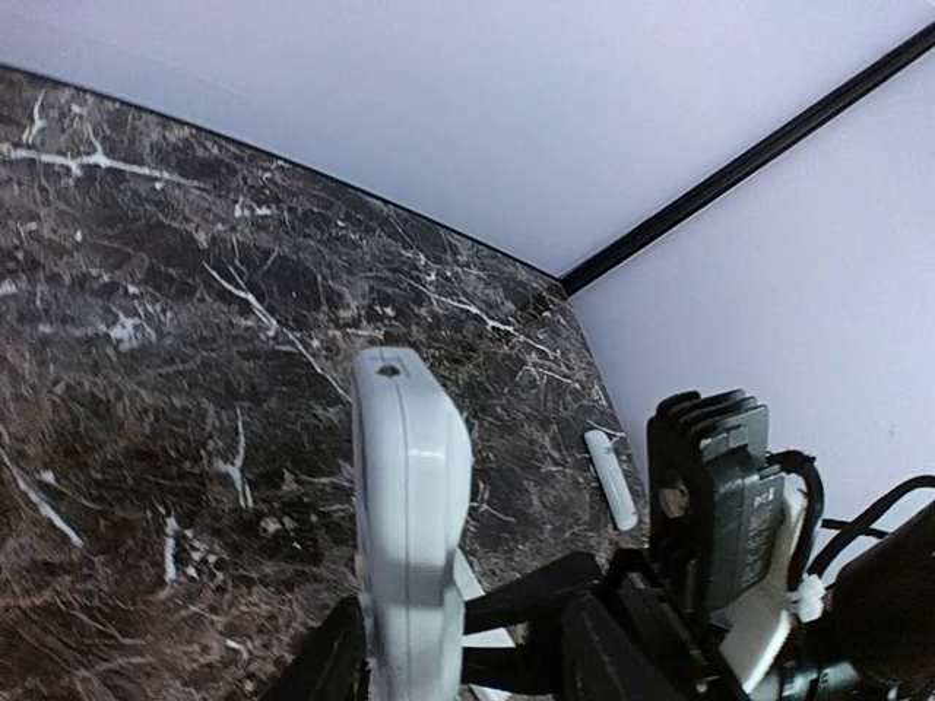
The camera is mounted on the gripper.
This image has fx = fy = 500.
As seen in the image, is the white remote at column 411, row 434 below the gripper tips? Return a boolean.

false

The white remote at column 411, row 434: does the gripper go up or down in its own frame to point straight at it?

up

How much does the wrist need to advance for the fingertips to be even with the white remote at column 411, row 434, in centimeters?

around 0.5 centimeters

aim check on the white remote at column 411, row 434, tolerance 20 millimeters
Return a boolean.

false

